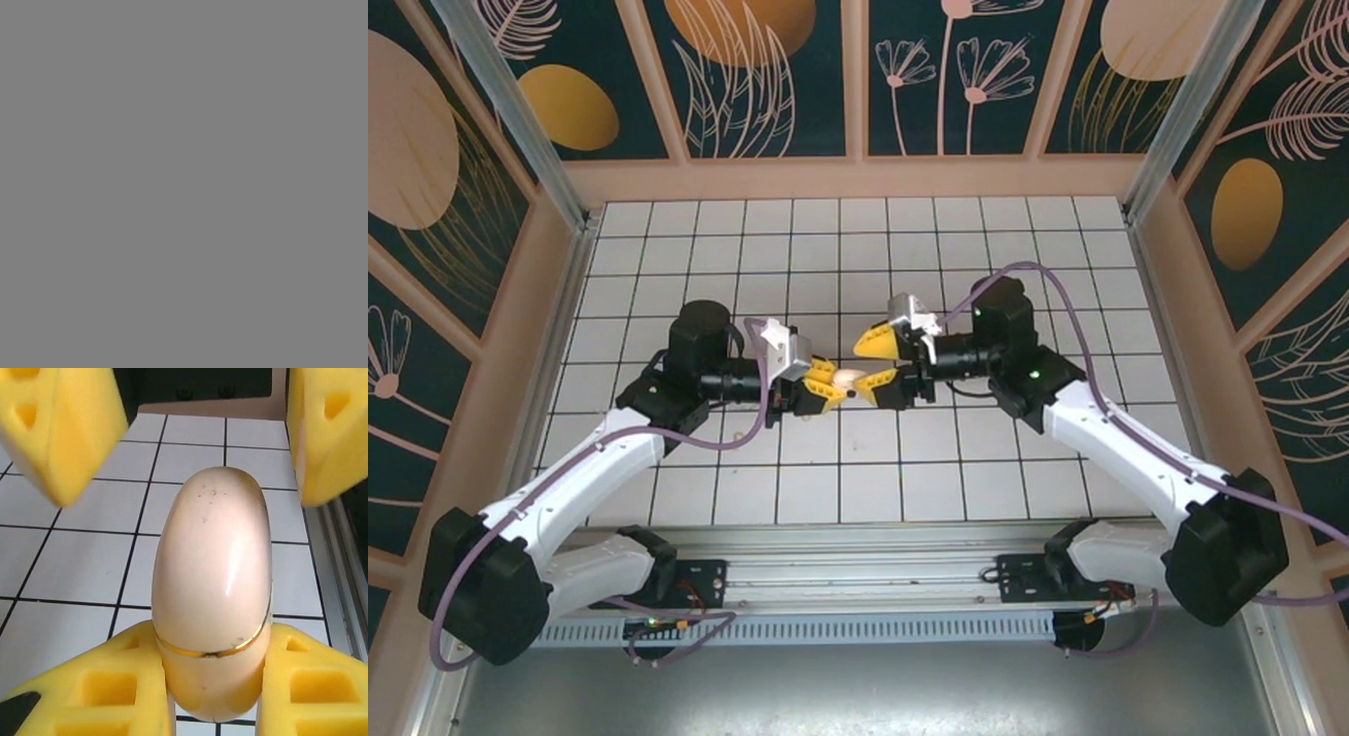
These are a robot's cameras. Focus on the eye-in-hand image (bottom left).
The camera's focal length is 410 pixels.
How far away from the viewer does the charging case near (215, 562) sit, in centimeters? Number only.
6.9

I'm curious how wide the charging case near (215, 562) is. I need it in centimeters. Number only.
2.2

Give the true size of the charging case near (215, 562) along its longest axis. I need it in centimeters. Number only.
5.0

